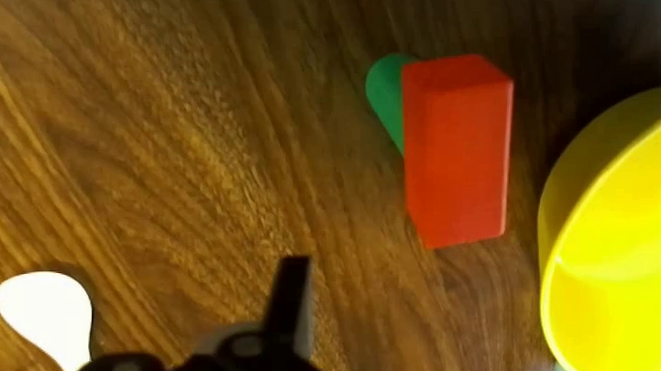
Operator: Please tell me the depth of the green block at (384, 98) as seen from the camera. A rough figure will do. Use a full sentence.
Robot: The distance from the camera to the green block at (384, 98) comes out to 28cm.
Operator: Please estimate how far the green block at (384, 98) lies from the surface at (586, 367). A rough figure will do. Use a full sentence.
Robot: distance from the green block at (384, 98) to the surface at (586, 367) is roughly 18cm
Operator: For the log: distance between the surface at (523, 359) and the surface at (0, 183)? A rough figure will do. Use a full sentence.
Robot: The Euclidean distance from the surface at (523, 359) to the surface at (0, 183) measures 32cm.
